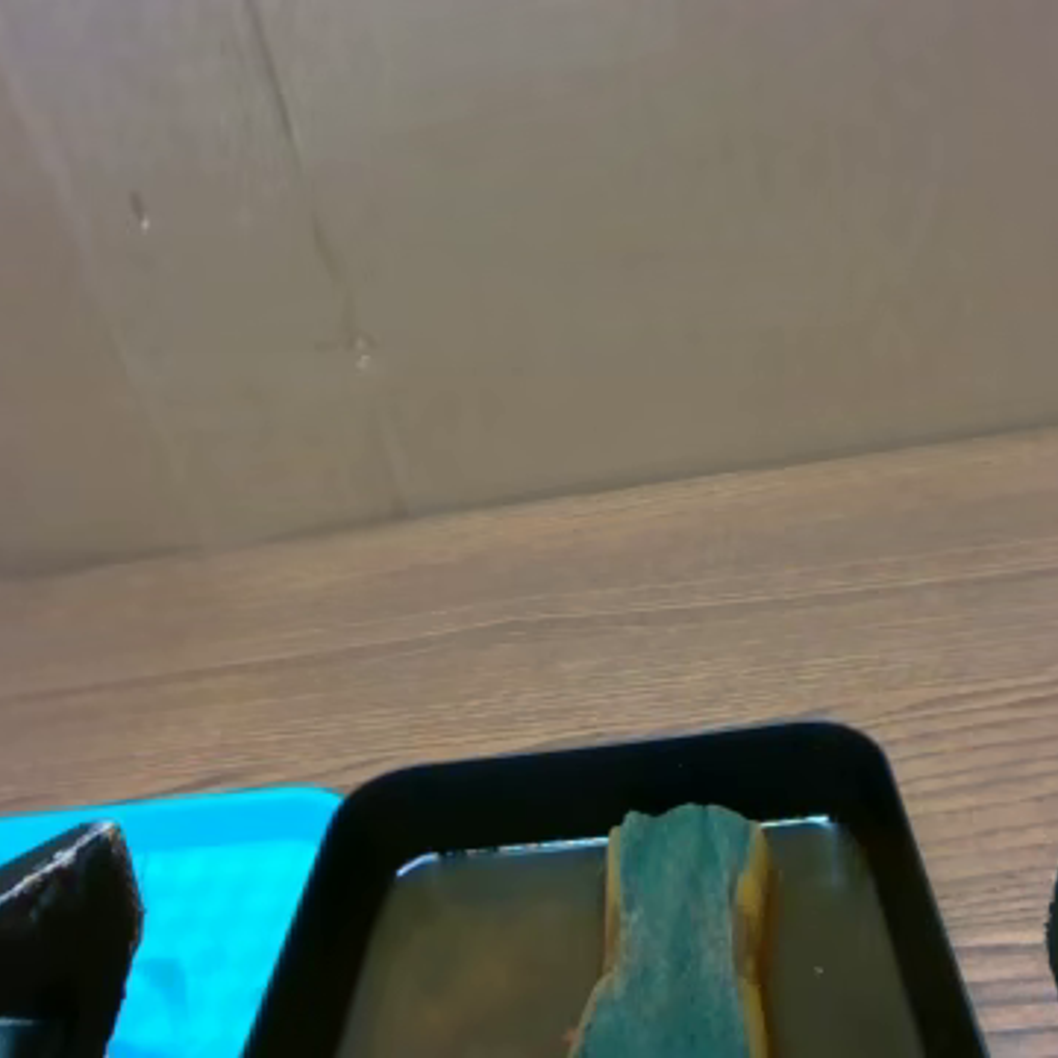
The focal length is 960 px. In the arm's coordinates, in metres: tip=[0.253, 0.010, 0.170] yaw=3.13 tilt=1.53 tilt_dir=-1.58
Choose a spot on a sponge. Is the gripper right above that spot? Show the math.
Sponge: pixel (671, 1009)
Where the gripper would land: below the image
Gap right in the image ≈ -0.005 m
Gap up in the image ≈ 0.098 m
Image right, in the arm's axes = (cos(yaw), sin(yaw)) = (cos(3.13), sin(3.13)) = (-1.000, 0.012)
Image up, in the arm's axes = (-sin(yaw), cos(yaw)) = (-0.012, -1.000)
Move = gap right × image right + gap up × image up = -0.005 × (-1.000, 0.012) + 0.098 × (-0.012, -1.000) = (0.004, -0.098) m
Target = tip + move = (0.253, 0.010) + (0.004, -0.098) = (0.257, -0.088) m
Distance to move = √(0.004² + (-0.098)²) = 0.098 m
Lined up (within 0.02 m)? 0.098 ≥ 0.02, so no
